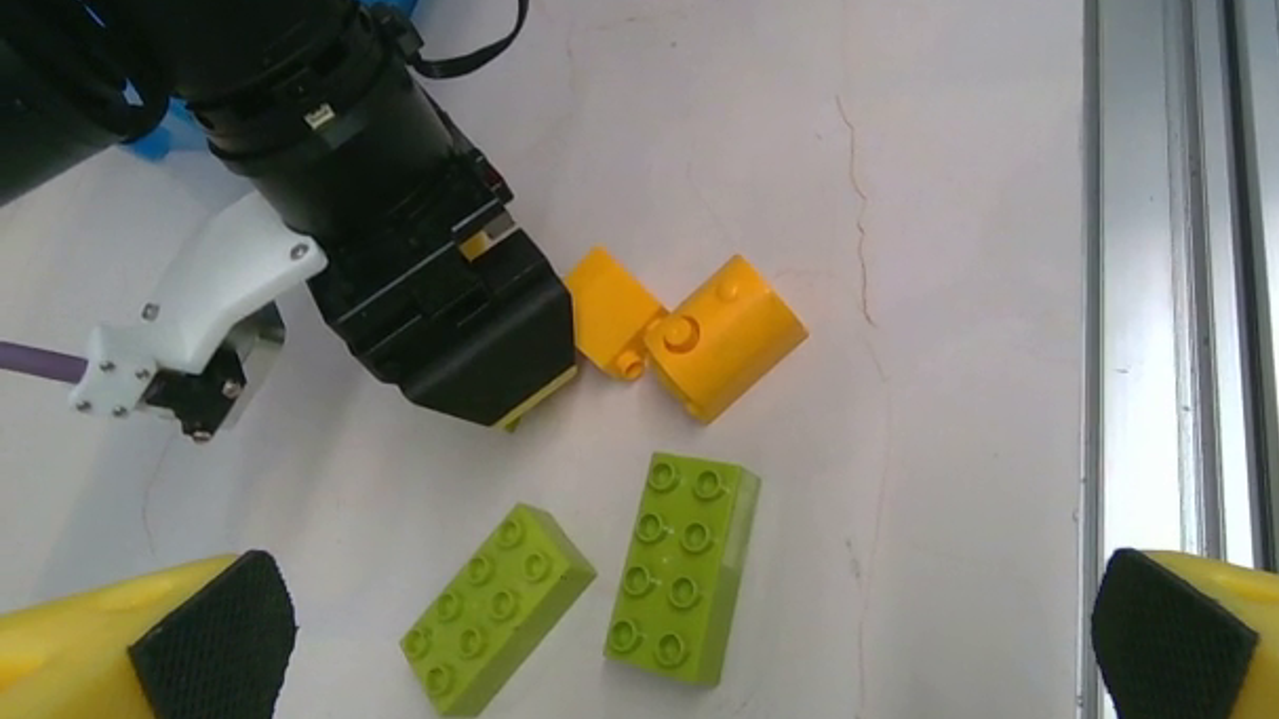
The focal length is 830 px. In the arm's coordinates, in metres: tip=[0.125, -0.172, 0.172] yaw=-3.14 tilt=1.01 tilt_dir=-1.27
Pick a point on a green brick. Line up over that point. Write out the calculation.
Green brick: pixel (527, 574)
Where the gripper would land: (948, 671)
Gap right in the image ≈ -0.123 m
Gap up in the image ≈ 0.031 m
Image right, in the arm's axes = (cos(yaw), sin(yaw)) = (cos(-3.14), sin(-3.14)) = (-1.000, -0.002)
Image up, in the arm's axes = (-sin(yaw), cos(yaw)) = (0.002, -1.000)
Move = gap right × image right + gap up × image up = -0.123 × (-1.000, -0.002) + 0.031 × (0.002, -1.000) = (0.123, -0.031) m
New position = tip + move = (0.125, -0.172) + (0.123, -0.031) = (0.248, -0.203) m
Distance to move = √(0.123² + (-0.031)²) = 0.127 m
Lined up before moving (within 0.02 m)? 0.127 ≥ 0.02, so no
